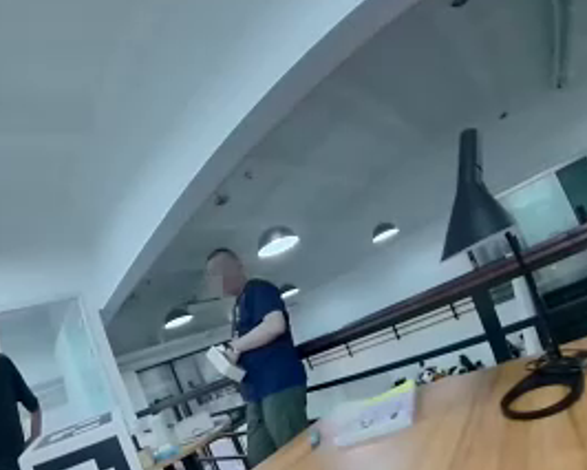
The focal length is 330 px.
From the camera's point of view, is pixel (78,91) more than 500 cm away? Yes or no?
No.
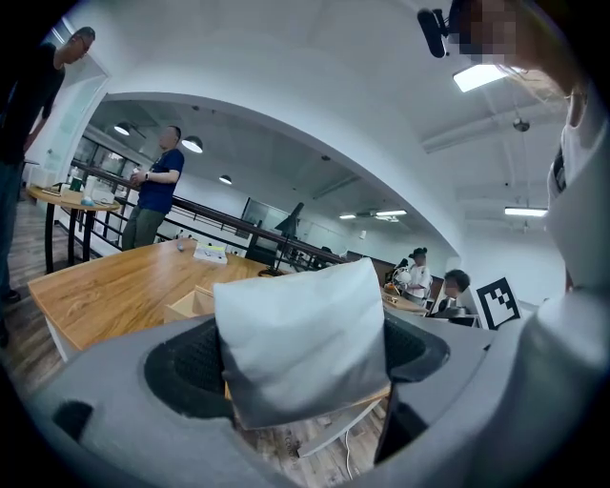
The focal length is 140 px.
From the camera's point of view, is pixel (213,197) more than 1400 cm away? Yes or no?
No.
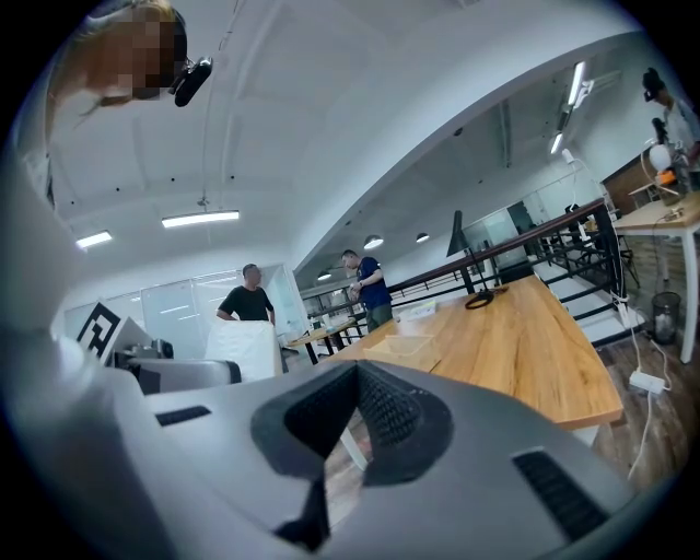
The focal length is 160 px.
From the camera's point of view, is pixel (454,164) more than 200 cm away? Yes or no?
Yes.
